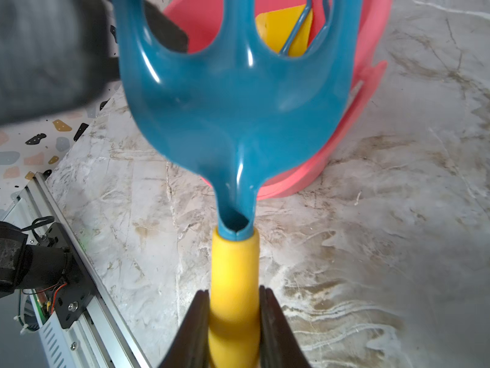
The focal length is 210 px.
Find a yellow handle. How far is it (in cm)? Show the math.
Position in the image: (234, 317)
Opposite edges: (209, 298), (258, 298)
Span in pixels = 258 - 209 = 49 px
Actual span ~ 1.8 cm
Distance from the camera = focal length * actual span / span in pixels = 210 * 1.8 / 49 = 7.7 cm
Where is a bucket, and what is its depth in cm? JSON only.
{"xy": [187, 13], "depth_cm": 22.0}
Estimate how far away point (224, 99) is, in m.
0.07
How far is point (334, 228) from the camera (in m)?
0.25
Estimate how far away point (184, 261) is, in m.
0.30
